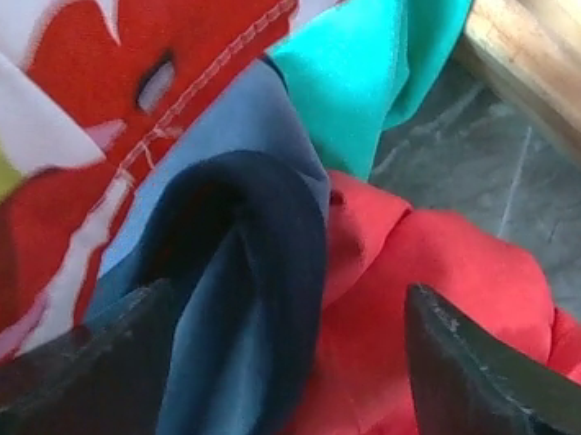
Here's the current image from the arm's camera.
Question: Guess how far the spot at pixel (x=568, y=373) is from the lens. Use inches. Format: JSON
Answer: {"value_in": 6}

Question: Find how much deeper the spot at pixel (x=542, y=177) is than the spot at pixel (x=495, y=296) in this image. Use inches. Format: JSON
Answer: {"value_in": 3}

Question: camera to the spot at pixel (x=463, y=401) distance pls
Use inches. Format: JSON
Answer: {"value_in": 4}

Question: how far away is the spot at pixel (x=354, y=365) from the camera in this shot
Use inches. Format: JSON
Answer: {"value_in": 6}

